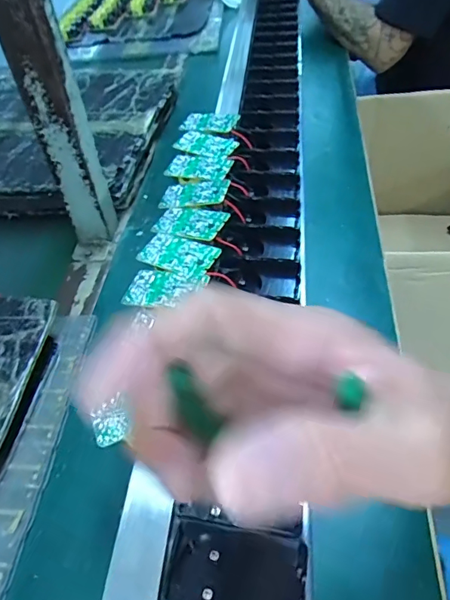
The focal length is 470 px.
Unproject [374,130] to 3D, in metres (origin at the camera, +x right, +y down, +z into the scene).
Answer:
(0.258, -0.292, 0.824)

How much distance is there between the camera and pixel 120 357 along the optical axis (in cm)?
13.2

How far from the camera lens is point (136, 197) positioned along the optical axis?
602 mm

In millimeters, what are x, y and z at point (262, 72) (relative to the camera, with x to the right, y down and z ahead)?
(50, -309, 647)

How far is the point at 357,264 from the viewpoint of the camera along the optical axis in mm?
498

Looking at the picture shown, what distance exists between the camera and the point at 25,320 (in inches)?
16.37

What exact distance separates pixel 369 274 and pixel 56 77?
0.35m

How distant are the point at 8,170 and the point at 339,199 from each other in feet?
1.33

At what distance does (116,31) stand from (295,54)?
1.653 feet

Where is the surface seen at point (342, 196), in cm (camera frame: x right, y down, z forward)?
(14.2, -12.4, 57.4)

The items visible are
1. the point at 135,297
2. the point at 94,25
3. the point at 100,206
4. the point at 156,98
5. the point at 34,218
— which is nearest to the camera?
the point at 135,297

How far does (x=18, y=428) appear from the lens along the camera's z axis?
382 millimetres

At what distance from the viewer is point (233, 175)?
1.545ft

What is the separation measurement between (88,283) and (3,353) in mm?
130

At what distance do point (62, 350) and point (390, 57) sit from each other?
2.606 feet

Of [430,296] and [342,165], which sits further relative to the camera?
[342,165]

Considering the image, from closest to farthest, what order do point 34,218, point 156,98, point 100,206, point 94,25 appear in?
point 100,206 < point 34,218 < point 156,98 < point 94,25

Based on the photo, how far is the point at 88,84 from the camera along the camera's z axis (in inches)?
30.34

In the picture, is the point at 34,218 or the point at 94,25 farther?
the point at 94,25

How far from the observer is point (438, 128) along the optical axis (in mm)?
818

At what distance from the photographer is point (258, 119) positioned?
0.57m

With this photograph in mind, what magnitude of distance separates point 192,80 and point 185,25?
19.4cm

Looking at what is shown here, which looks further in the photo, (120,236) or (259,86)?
(259,86)
